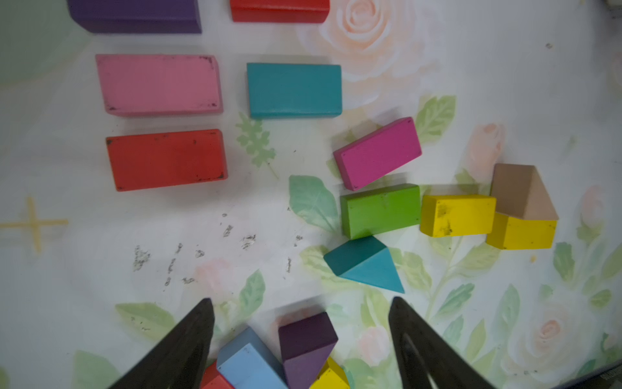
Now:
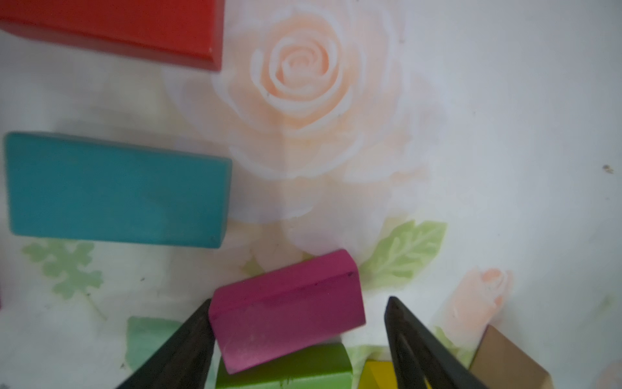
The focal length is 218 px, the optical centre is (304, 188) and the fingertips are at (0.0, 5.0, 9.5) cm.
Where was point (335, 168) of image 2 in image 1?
[387, 69]
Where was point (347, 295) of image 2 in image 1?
[410, 136]
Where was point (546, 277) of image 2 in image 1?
[527, 126]
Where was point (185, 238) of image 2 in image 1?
[326, 110]
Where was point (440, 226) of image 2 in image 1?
[452, 98]
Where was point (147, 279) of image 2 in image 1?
[297, 151]
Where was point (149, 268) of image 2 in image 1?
[297, 144]
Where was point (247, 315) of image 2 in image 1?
[359, 153]
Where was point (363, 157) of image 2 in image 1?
[401, 60]
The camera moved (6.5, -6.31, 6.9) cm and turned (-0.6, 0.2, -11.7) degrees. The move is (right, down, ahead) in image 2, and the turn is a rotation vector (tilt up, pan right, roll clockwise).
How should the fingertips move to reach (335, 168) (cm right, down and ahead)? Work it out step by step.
Same point in image 1: (387, 69)
Lens distortion: small, but non-square pixels can throw off triangulation
Depth by eye ≈ 9.6 cm
Right of the camera = (x − centre x) × depth / focal length = (335 − 304) × 9.6 / 218 = 1.4 cm
Down from the camera = (y − centre y) × depth / focal length = (168 − 188) × 9.6 / 218 = -0.9 cm
From the fingertips = (right, down, depth) − fingertips = (1.4, -0.9, 9.6) − (0.0, 5.0, 9.5) = (1.4, -5.9, 0.1) cm
Between the fingers? no
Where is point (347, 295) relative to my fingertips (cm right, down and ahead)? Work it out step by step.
Same point in image 1: (410, 136)
Lens distortion: small
With the camera's turn undone = (410, 136) rotated by (0.6, -0.2, 11.7) degrees = (418, 156)
Disparity in y = 156 − 295 = -139 px
Pixels from centre = 156 − 188 = -32 px
Depth = (focal length × move down − pixels from centre × move ahead) / disparity = (218 × (-6.31) − (-32) × 6.9) / (-139) = (-1375.58 − (-220.8)) / (-139) = -1154.78 / (-139) = 8.3 cm
Right of the camera ≈ 1.6 cm
Down from the camera ≈ 3.9 cm
From the fingertips = (right, down, depth) − fingertips = (1.6, 3.9, 8.3) − (0.0, 5.0, 9.5) = (1.6, -1.1, -1.2) cm
Between the fingers? maybe
